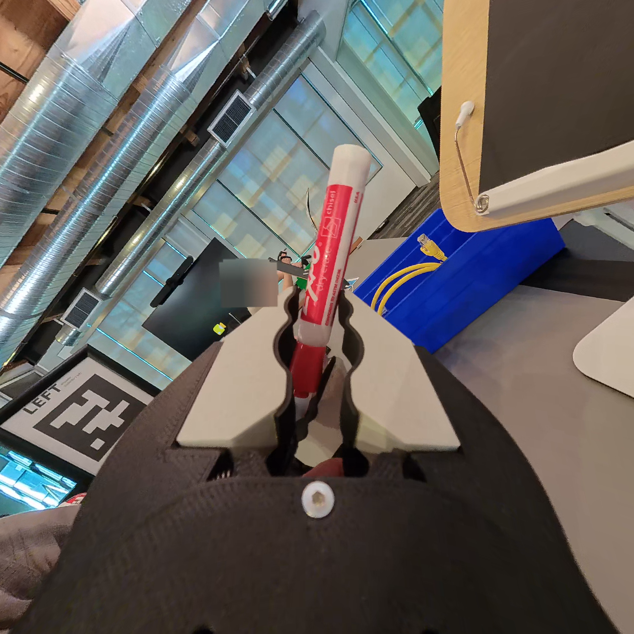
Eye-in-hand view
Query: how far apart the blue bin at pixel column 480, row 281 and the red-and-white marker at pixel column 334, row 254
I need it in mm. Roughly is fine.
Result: I'd say 308 millimeters.
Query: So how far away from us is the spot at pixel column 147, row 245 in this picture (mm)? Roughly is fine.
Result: It's about 4256 millimeters away.
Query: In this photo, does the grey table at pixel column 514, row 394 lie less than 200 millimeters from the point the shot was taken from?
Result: No.
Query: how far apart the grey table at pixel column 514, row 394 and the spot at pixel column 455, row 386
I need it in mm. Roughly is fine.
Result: 247 millimeters
